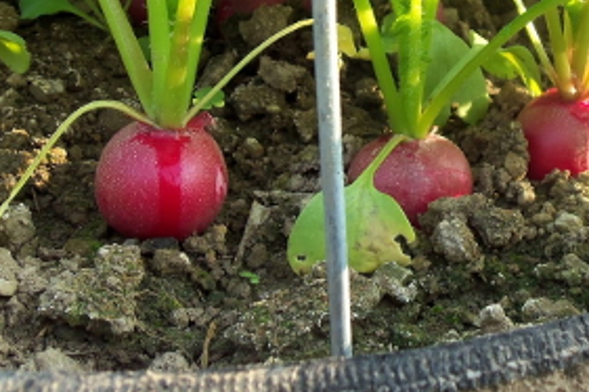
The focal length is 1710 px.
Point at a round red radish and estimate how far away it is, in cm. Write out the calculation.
Position in the image: (162, 181)
Edge pixels: (95, 196), (223, 164)
Apparent size = √((223 - 95)² + (196 - 164)²) = 132 px
Physical size ≈ 3.3 cm
Distance = focal length × physical size / apparent size = 1710 × 3.3 / 132 = 42.8 cm
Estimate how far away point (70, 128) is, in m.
0.476
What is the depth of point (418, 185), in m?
0.444
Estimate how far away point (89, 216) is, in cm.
44.8
